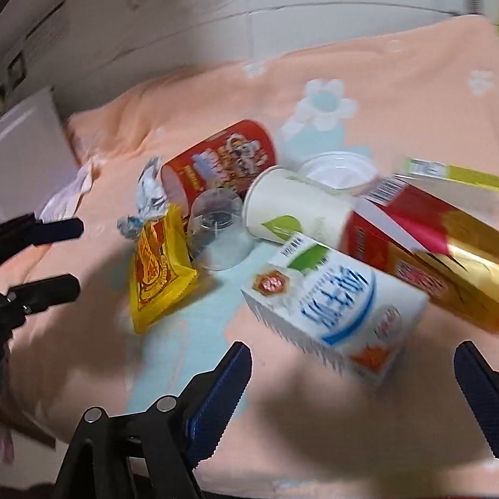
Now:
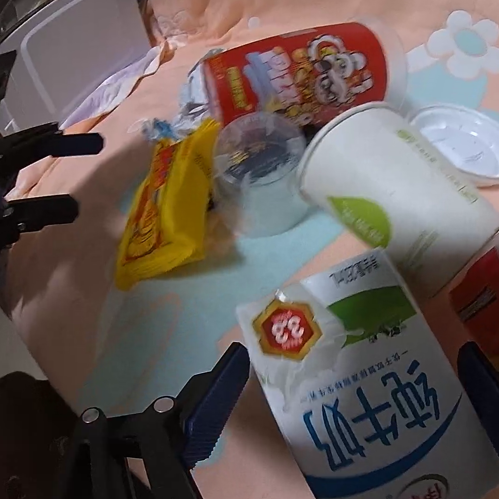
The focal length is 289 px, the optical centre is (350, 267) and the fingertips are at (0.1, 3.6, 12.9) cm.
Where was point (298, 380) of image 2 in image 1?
[289, 300]
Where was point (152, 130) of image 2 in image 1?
[127, 223]
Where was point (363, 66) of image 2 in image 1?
[259, 147]
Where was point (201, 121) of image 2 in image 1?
[165, 208]
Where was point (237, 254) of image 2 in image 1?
[217, 282]
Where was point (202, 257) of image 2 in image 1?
[196, 286]
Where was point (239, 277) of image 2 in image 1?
[223, 292]
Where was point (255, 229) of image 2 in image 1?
[223, 265]
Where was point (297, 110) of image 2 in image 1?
[228, 185]
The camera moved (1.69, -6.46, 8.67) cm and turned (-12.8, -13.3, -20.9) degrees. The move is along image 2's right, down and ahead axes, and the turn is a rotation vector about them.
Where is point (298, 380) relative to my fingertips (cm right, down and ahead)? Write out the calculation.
Match in image 1: (289, 300)
Lens distortion: small
Corrected for the turn = (289, 300) rotated by (12.8, 13.3, 20.9) degrees = (360, 225)
Shift in y = 225 − 380 = -155 px
Pixels from centre = 225 − 267 = -42 px
Depth = (focal length × move down − pixels from centre × move ahead) ÷ shift = (289 × (-6.46) − (-42) × 8.67) ÷ (-155) = (-1866.94 − (-364.14)) ÷ (-155) = -1502.8 ÷ (-155) = 9.7 cm
Right of the camera ≈ -1.9 cm
Down from the camera ≈ 4.1 cm
From the fingertips = (right, down, depth) − fingertips = (-1.9, 4.1, 9.7) − (0.1, 3.6, 12.9) = (-2.0, 0.5, -3.2) cm
Between the fingers? maybe
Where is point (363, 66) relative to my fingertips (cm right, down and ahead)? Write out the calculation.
Match in image 1: (259, 147)
Lens distortion: too large to triangulate
Depth ≈ 14.2 cm
Right of the camera ≈ 0.8 cm
Down from the camera ≈ -12.1 cm
From the fingertips = (right, down, depth) − fingertips = (0.8, -12.1, 14.2) − (0.1, 3.6, 12.9) = (0.7, -15.7, 1.3) cm
Between the fingers? no
